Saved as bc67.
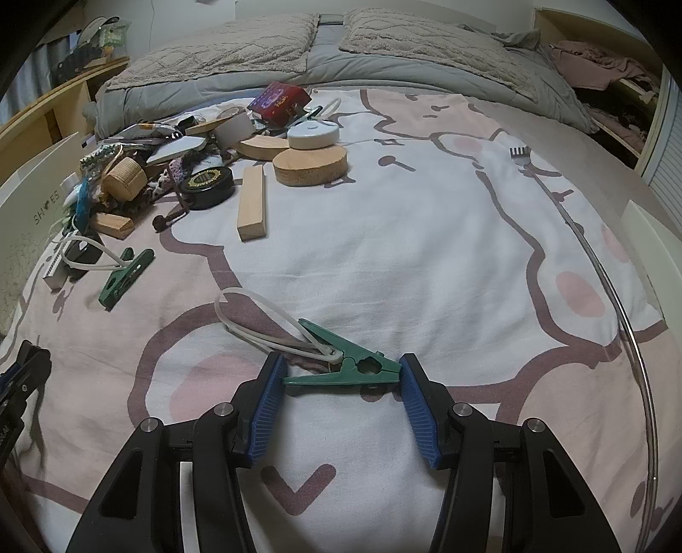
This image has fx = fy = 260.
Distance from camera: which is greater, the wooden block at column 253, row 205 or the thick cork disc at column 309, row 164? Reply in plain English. the thick cork disc
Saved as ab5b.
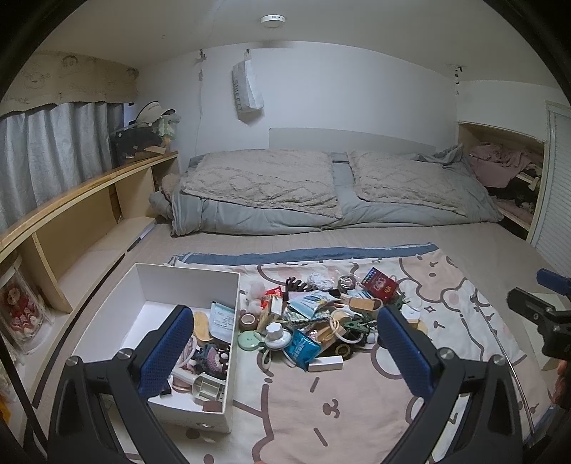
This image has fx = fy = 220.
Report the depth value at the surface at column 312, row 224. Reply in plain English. Its depth is about 0.898 m.
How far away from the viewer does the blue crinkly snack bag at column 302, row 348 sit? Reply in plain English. I'd say 0.364 m.
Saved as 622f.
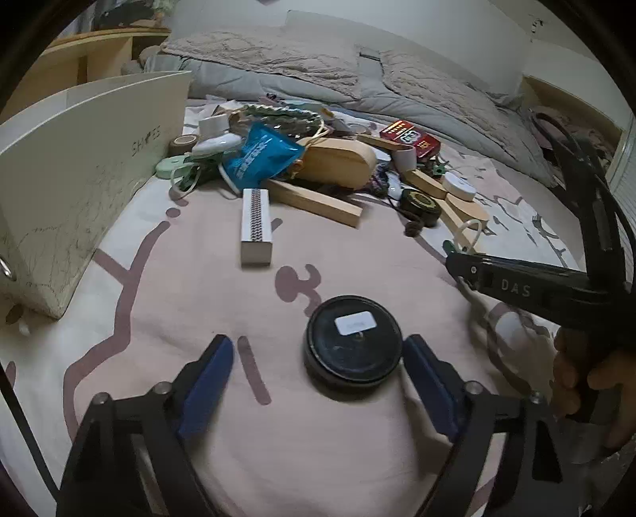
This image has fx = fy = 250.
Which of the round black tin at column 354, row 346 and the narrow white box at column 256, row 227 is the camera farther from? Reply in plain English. The farther one is the narrow white box.
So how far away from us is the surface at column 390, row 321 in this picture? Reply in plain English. The depth is 0.119 m.
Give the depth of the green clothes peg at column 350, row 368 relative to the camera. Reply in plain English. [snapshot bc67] Roughly 0.106 m.
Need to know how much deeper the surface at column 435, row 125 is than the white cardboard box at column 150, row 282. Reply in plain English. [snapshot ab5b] Estimated 0.647 m.
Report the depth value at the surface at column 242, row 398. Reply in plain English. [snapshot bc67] Estimated at 0.082 m.
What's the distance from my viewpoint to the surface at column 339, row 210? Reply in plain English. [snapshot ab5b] It's roughly 0.914 m from the lens.
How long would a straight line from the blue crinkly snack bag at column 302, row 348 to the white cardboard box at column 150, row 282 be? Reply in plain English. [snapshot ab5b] 0.379 m
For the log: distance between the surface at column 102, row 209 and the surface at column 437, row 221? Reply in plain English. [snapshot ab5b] Looks like 1.661 m.
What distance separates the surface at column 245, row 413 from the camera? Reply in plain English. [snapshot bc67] Maybe 0.074 m.
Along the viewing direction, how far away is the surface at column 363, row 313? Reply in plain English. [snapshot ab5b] About 0.439 m.
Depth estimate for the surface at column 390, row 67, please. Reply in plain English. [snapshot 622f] Around 0.679 m.
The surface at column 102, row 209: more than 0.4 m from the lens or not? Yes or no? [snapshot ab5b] yes
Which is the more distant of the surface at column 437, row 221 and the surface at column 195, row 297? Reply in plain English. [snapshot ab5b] My answer is the surface at column 437, row 221.
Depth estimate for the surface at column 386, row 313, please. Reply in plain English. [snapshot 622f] It's roughly 0.122 m from the lens.
